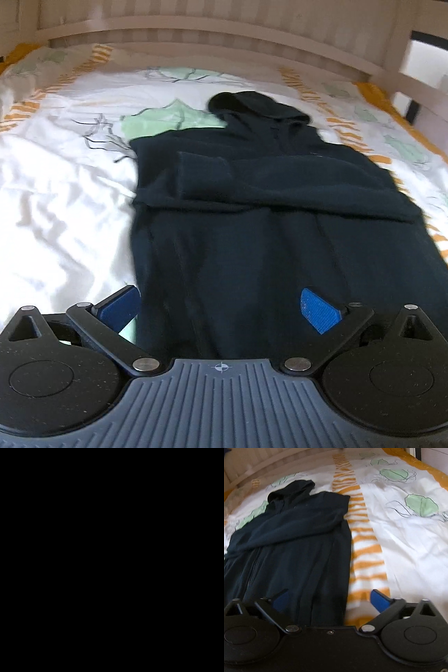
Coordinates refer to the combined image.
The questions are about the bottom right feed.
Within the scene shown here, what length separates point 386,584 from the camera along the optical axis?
0.164m

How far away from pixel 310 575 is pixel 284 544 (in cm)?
11.5

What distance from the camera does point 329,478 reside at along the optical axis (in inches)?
19.07

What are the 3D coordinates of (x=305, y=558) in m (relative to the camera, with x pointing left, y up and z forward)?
(0.055, 0.002, 0.226)

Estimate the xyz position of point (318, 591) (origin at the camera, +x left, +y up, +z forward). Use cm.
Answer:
(2.6, -4.6, 18.0)

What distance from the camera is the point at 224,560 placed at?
31.5 centimetres

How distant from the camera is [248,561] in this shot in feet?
0.863

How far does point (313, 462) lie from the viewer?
77.3 cm

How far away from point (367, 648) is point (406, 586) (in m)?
0.138

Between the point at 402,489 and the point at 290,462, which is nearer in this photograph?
the point at 402,489

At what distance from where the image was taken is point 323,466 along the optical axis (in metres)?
0.651

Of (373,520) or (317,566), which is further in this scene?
(373,520)

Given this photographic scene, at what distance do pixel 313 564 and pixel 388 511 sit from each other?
0.662 ft

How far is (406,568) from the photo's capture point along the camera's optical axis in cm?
16.8

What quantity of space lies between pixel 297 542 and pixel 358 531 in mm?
127

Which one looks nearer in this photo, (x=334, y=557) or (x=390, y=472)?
(x=334, y=557)

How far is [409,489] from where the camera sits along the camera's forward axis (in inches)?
11.92

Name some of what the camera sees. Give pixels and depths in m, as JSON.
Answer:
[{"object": "hoodie", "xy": [295, 544], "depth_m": 0.258}]
